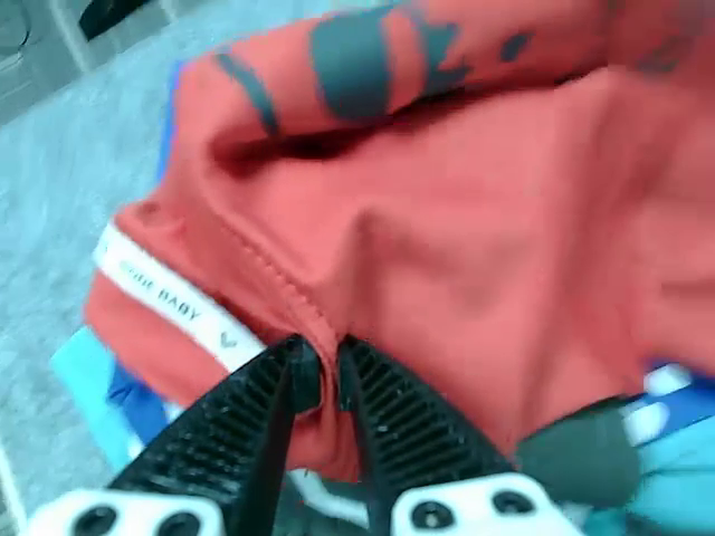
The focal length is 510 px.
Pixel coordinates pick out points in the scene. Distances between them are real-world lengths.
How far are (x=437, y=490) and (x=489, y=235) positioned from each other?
0.086m

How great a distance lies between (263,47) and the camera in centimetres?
14.6

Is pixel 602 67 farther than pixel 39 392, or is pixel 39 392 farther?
pixel 39 392

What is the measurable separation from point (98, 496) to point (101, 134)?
0.256 m

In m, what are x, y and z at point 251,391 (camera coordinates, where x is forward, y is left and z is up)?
(0.104, 0.019, -0.026)

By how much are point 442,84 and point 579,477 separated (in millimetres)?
125

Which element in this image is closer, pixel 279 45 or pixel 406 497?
pixel 406 497

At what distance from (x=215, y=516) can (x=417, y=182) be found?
11.1 centimetres

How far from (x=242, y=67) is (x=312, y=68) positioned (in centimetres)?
2.0

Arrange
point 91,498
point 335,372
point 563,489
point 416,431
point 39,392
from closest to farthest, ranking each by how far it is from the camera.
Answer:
1. point 91,498
2. point 416,431
3. point 335,372
4. point 563,489
5. point 39,392

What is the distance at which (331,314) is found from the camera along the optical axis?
0.131 m

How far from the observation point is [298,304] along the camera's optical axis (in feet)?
0.429

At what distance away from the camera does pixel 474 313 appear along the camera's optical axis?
0.473 ft

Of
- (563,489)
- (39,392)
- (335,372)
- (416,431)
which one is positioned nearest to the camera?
(416,431)

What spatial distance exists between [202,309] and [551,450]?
0.360 feet

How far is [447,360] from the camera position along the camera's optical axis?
0.142m

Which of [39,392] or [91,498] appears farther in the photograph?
[39,392]

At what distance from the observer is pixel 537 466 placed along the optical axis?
15.1 centimetres

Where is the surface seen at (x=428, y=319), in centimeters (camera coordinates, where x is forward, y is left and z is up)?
(14.5, -2.4, -1.6)

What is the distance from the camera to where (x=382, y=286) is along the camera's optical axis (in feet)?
0.475

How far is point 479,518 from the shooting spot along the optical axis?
2.79 inches

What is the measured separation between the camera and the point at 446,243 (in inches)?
5.67

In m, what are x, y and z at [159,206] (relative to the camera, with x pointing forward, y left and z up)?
(0.156, 0.057, 0.018)
